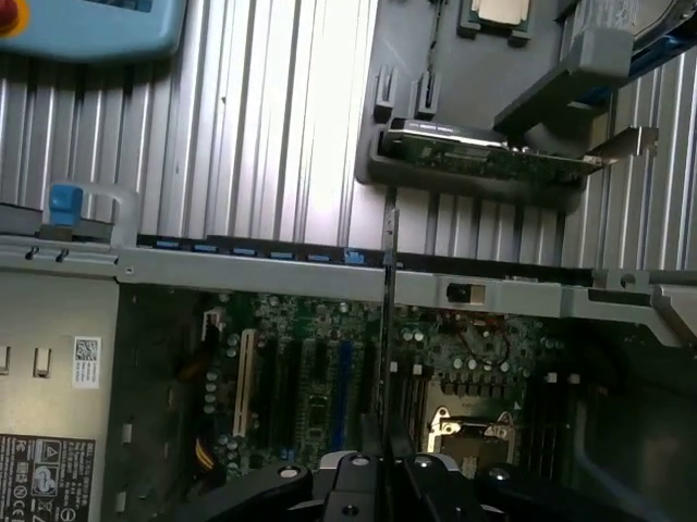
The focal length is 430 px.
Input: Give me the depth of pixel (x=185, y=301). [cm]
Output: 32.0 centimetres.
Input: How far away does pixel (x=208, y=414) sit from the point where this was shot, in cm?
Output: 36.0 centimetres.
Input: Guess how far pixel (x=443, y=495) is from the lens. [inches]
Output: 3.5 inches.
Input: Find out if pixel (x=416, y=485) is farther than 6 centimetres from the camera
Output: Yes.
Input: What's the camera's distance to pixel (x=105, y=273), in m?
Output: 0.208 metres.
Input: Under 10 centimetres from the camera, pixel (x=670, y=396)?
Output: No.
